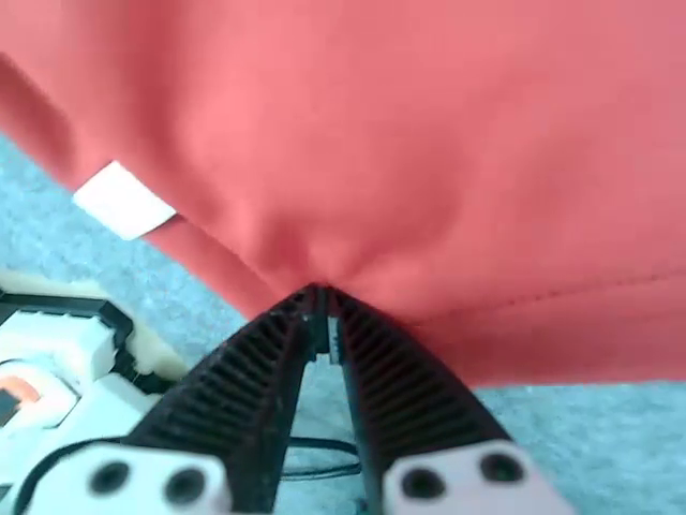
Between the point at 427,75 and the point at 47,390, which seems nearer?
the point at 427,75

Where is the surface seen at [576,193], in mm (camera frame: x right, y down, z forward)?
(51, -12, 104)

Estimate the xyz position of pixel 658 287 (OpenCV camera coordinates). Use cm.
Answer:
(7.3, 0.8, 11.1)

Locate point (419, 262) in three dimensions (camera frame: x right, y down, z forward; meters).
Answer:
(0.023, 0.003, 0.133)

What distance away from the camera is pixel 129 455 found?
79mm

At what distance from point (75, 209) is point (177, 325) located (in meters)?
0.055

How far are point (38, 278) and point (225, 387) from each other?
0.459 feet

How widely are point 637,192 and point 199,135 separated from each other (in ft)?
0.337

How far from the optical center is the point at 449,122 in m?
0.105

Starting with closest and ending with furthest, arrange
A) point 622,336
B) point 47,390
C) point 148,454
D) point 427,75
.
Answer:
1. point 148,454
2. point 427,75
3. point 622,336
4. point 47,390

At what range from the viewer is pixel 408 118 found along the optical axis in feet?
0.355

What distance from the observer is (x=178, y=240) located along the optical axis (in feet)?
0.508

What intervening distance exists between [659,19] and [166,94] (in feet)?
0.345

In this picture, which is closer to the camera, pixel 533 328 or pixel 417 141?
pixel 417 141

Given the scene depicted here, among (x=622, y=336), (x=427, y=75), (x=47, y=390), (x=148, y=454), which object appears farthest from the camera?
(x=47, y=390)

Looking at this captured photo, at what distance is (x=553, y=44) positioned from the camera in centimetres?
8.8

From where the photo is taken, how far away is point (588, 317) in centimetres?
12.4

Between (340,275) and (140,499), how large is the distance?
0.278ft

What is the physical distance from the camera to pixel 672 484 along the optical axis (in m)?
0.159

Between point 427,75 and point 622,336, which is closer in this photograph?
point 427,75

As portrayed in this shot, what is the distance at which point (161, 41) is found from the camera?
11.3cm

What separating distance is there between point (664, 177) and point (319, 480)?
199 mm

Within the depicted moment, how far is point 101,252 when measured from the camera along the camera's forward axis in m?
0.170
